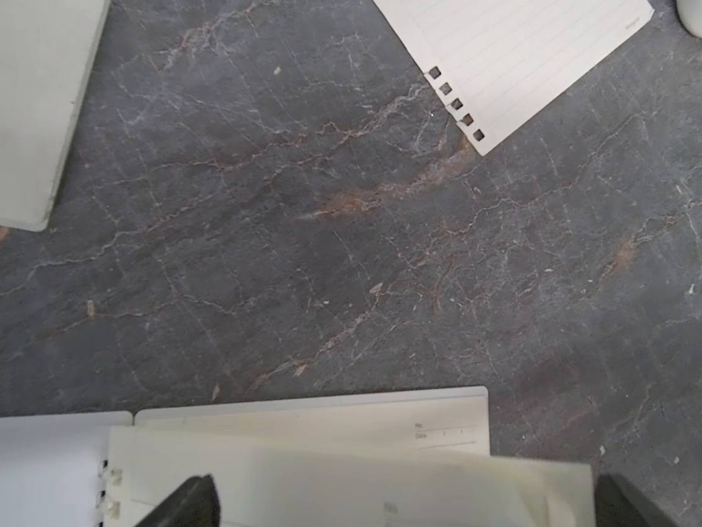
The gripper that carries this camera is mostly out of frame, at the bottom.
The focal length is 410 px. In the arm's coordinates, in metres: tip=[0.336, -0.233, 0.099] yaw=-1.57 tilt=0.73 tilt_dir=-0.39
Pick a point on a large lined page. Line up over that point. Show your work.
Large lined page: at (509, 9)
Spot straight below the gripper: (330, 438)
Offset right in the image ≈ 0.095 m
Offset up in the image ≈ 0.217 m
Image right, in the arm's axes = (cos(yaw), sin(yaw)) = (cos(-1.57), sin(-1.57)) = (0.001, -1.000)
Image up, in the arm's axes = (-sin(yaw), cos(yaw)) = (1.000, 0.001)
Move = offset right × image right + offset up × image up = 0.095 × (0.001, -1.000) + 0.217 × (1.000, 0.001) = (0.217, -0.095) m
Goal = tip + move = (0.336, -0.233) + (0.217, -0.095) = (0.553, -0.328) m
Length of the move = √(0.217² + (-0.095)²) = 0.237 m
Lined up before the move (within 0.02 m)? 0.237 ≥ 0.02, so no
